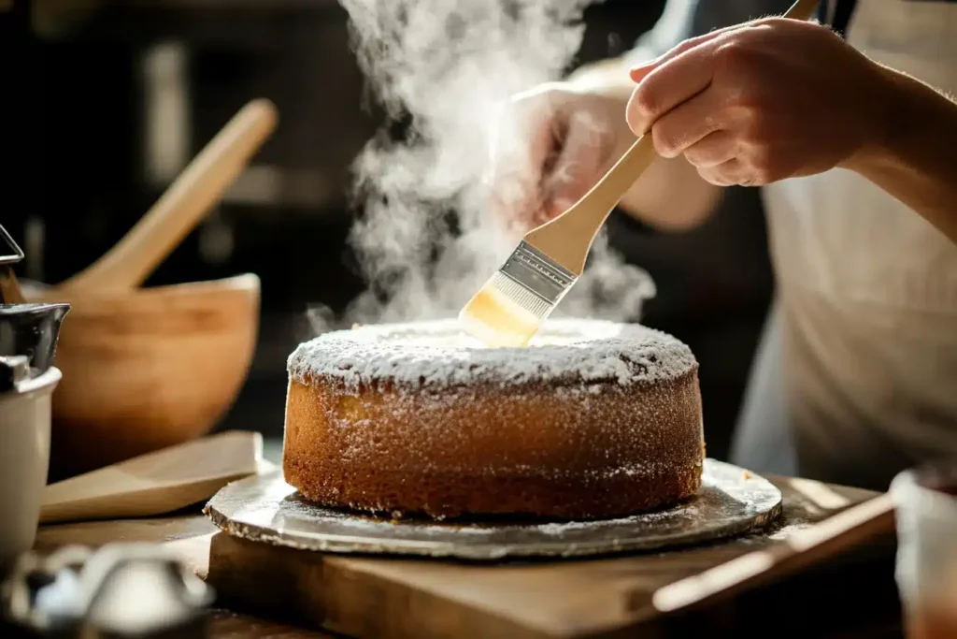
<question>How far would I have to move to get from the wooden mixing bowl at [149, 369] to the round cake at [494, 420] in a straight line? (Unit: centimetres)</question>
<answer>approximately 28 cm</answer>
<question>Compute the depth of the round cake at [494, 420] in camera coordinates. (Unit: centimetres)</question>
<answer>approximately 73 cm</answer>
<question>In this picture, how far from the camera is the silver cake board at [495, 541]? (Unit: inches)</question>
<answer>approximately 27 in</answer>
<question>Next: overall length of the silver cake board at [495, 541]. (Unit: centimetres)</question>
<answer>approximately 27 cm</answer>
